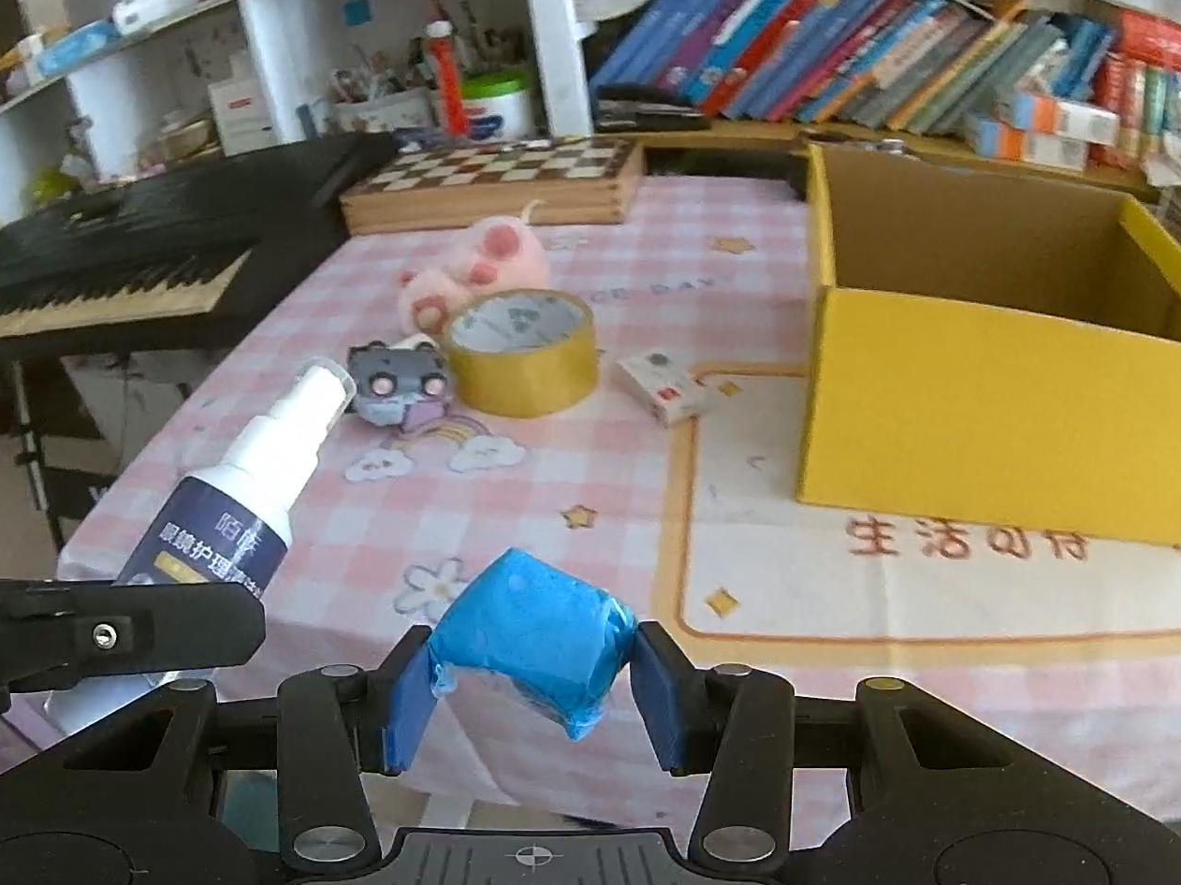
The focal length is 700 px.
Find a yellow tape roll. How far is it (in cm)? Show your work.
Pixel: (521, 355)
Endpoints: (449, 369), (595, 336)
Size in the image = √((595 − 449)² + (369 − 336)²) = 150 px
Physical size ≈ 8.6 cm
Depth = focal length × physical size ÷ size in the image = 700 × 8.6 ÷ 150 = 40.1 cm
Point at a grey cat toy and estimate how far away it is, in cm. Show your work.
Pixel: (400, 387)
Endpoints: (393, 344), (404, 427)
Size in the image = √((404 − 393)² + (427 − 344)²) = 84 px
Physical size ≈ 4.9 cm
Depth = focal length × physical size ÷ size in the image = 700 × 4.9 ÷ 84 = 40.8 cm
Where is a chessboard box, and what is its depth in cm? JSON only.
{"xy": [498, 186], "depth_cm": 59.8}
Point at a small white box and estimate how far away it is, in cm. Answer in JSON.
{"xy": [666, 384], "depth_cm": 38.0}
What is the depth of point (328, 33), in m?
0.867
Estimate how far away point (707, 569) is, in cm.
30.1
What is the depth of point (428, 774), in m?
0.348
